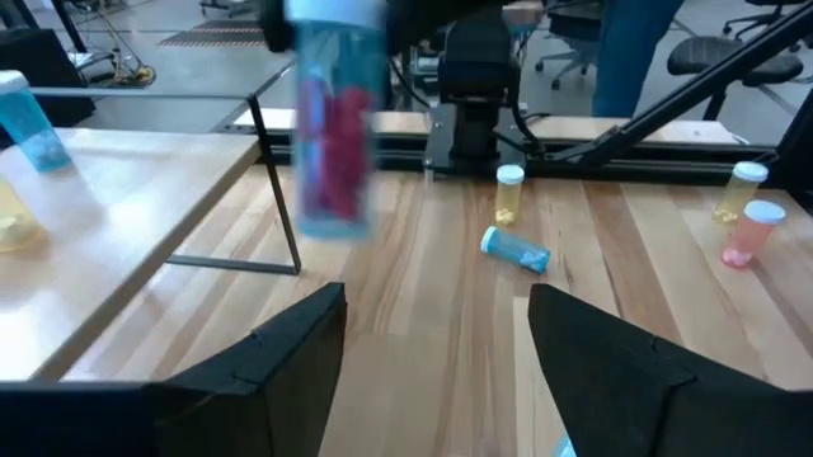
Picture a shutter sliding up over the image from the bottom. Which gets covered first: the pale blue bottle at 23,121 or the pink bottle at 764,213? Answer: The pink bottle
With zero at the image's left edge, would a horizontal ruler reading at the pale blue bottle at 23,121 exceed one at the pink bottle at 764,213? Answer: No
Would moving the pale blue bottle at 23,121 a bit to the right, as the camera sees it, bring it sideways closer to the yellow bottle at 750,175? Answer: Yes
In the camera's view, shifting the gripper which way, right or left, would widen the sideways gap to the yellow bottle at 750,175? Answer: Left
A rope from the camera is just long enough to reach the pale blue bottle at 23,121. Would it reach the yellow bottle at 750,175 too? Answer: No
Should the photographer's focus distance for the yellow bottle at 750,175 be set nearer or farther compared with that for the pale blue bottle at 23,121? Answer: Farther
